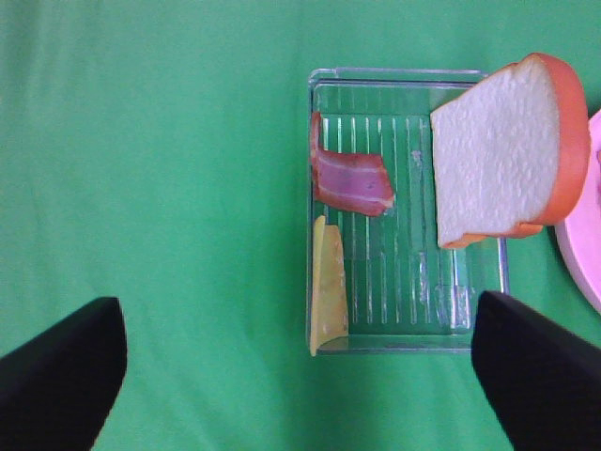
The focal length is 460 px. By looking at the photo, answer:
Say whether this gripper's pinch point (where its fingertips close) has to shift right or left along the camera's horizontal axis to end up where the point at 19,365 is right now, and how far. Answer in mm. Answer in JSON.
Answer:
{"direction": "left", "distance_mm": 50}

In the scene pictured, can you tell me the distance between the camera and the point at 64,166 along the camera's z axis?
348 millimetres

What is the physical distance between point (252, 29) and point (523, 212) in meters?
0.251

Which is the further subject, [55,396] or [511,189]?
[511,189]

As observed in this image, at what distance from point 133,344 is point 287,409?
118 mm

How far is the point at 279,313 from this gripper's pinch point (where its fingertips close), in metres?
0.225

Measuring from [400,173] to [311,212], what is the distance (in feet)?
0.266

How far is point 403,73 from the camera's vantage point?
13.30 inches

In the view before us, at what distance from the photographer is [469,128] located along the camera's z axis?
317mm

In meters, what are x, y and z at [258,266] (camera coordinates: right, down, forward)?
(-0.030, 0.046, 0.346)

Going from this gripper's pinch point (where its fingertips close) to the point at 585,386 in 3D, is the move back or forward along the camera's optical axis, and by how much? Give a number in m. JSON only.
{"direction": "back", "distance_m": 0.042}

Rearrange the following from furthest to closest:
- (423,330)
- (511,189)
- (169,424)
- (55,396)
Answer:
1. (423,330)
2. (169,424)
3. (511,189)
4. (55,396)

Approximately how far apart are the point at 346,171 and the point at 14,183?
0.808ft

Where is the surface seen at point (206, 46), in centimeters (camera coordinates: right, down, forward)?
(-7.5, -12.7, 37.5)

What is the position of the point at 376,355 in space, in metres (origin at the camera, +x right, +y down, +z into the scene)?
(0.057, 0.110, 0.341)

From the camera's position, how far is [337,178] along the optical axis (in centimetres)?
35.6

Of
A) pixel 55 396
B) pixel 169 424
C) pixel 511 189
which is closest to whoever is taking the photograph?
pixel 55 396

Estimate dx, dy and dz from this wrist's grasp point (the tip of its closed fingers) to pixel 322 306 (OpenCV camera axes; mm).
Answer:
(16, 38, 199)

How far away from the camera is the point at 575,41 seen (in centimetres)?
40.0

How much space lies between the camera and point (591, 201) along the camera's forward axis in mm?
369

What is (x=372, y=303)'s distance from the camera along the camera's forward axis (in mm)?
347

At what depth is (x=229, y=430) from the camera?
0.325 m

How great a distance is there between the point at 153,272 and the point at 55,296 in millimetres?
68

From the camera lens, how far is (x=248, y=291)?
0.342 metres

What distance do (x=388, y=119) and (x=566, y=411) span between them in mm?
309

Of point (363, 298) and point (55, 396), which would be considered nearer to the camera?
point (55, 396)
